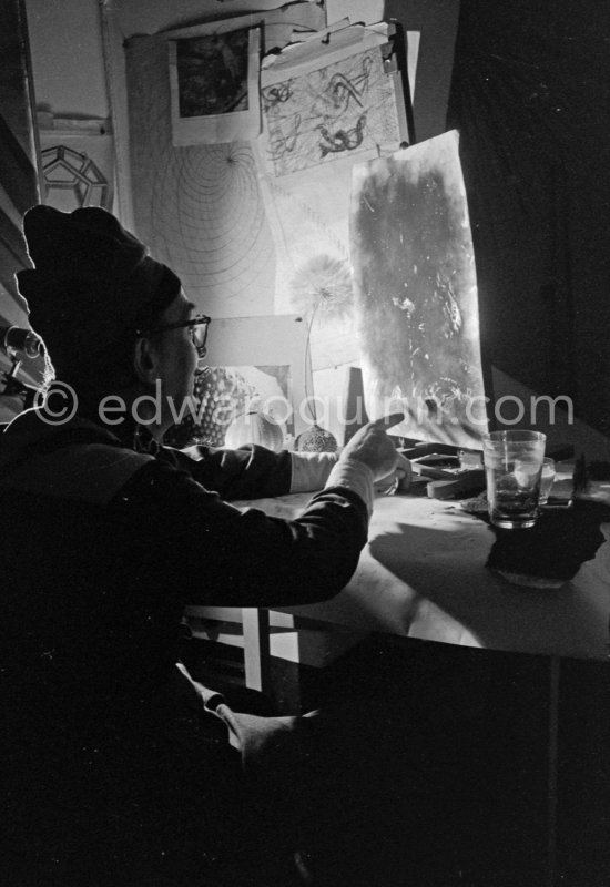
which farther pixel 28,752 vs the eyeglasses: The eyeglasses.
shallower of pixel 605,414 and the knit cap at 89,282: The knit cap at 89,282.
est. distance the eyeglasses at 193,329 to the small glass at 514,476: 0.5 metres.
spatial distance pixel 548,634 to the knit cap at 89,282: 0.7 metres.
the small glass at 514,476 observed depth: 1.3 metres.
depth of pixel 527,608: 1.1 metres.
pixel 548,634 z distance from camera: 1.1 metres.
